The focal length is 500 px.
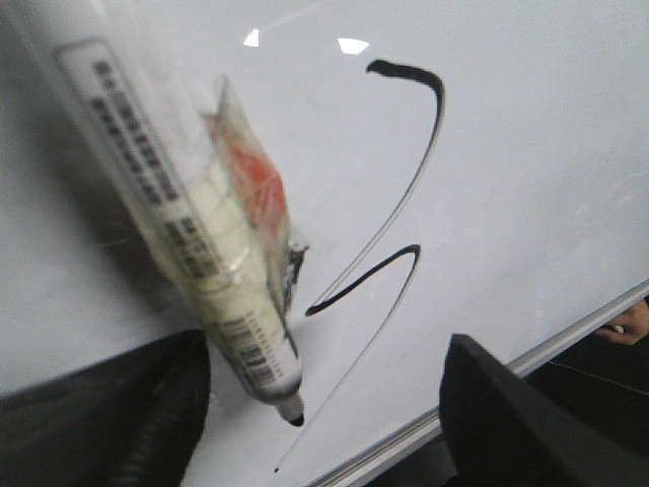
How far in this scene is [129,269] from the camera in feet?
0.44

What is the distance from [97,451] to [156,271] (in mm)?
77

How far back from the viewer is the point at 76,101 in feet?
0.25

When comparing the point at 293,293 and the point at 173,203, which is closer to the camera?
the point at 173,203

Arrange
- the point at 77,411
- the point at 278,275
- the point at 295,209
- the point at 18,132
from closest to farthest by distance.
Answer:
1. the point at 77,411
2. the point at 18,132
3. the point at 278,275
4. the point at 295,209

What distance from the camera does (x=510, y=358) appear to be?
320 millimetres

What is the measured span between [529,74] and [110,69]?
158mm

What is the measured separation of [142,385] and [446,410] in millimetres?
66

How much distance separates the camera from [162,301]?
0.474 ft

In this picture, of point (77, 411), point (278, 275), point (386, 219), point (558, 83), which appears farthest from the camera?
point (558, 83)

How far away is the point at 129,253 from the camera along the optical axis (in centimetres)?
13.2

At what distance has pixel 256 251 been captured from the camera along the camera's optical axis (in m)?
0.10

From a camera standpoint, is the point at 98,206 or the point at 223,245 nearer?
the point at 223,245

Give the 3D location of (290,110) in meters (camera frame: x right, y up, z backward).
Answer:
(-0.010, 0.031, -0.138)

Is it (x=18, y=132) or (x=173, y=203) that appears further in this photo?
(x=18, y=132)

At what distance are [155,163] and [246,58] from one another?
5.5 cm

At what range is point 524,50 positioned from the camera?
178mm

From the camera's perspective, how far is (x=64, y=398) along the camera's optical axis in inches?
3.32

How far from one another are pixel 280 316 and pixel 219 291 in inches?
0.74

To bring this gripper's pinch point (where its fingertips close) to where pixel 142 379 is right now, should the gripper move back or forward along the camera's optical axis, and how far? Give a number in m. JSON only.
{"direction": "back", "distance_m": 0.031}

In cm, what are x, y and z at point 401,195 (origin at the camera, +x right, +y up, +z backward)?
(2.6, 1.0, -17.3)

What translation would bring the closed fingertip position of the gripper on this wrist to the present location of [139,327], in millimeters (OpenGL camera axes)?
(-52, 3, -27)

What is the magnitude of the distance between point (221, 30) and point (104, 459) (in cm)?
9.4

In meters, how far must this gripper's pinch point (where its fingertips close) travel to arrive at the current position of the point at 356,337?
0.09

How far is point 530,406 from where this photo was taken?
85 mm

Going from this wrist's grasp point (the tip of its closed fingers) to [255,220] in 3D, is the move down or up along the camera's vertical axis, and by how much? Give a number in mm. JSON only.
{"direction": "up", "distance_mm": 34}

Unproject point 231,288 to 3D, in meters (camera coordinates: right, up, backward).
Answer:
(-0.018, -0.013, -0.096)
